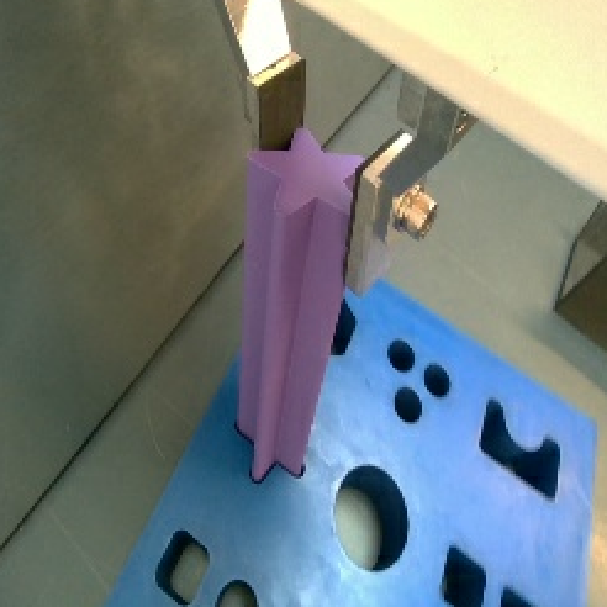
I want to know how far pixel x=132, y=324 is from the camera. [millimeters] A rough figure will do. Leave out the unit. 272
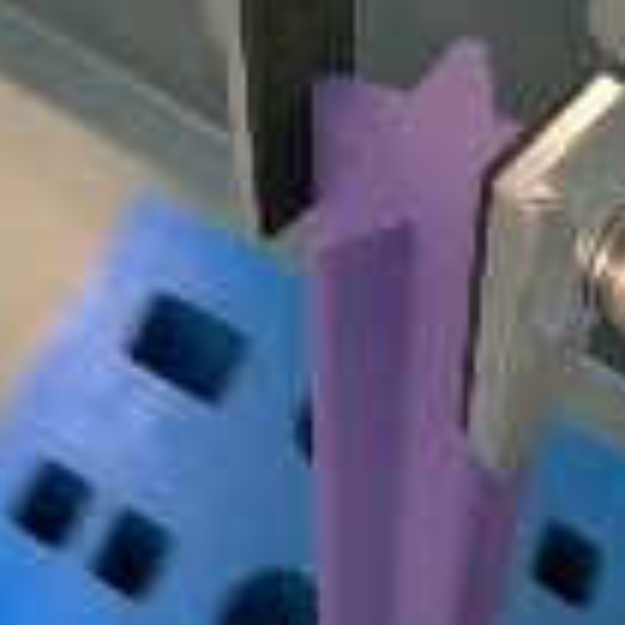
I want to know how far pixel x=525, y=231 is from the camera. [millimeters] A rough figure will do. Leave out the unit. 106
